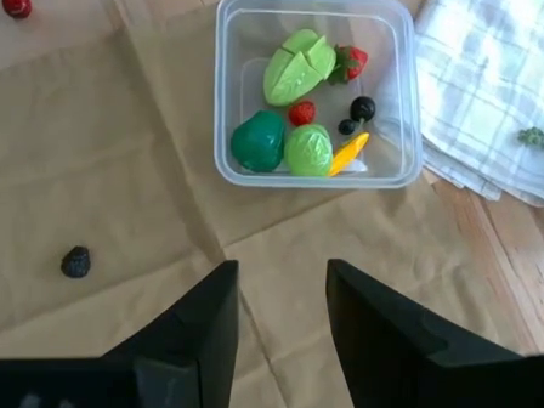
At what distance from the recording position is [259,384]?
1.138ft

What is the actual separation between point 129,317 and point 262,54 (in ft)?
0.93

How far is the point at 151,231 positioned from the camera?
35.2cm

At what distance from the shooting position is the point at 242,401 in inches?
13.46

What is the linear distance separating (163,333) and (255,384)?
0.31m

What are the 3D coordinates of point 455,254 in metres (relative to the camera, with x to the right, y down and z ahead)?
(0.181, 0.050, 0.398)

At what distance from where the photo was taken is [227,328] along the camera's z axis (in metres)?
0.08

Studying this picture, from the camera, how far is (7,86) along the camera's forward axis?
13.85 inches

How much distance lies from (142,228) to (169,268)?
0.04 m

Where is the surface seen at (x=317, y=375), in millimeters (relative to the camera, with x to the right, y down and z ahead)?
(41, 156, 357)

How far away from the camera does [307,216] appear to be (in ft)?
1.24

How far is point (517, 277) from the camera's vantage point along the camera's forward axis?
407 millimetres

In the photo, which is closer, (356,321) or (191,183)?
(356,321)

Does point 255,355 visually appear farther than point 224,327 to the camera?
Yes

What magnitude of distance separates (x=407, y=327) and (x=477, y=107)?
399 mm

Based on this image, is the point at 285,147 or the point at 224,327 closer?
the point at 224,327

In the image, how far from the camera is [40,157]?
0.35m
